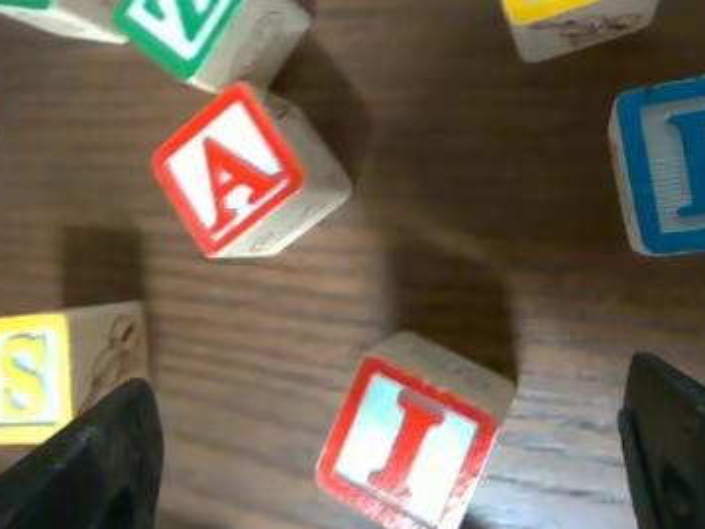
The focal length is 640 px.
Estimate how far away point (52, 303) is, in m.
0.190
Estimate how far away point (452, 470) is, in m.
0.120
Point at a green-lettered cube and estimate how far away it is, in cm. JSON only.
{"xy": [209, 16], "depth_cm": 14.5}
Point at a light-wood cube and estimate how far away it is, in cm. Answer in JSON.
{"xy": [427, 404], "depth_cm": 12.3}
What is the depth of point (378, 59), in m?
0.163
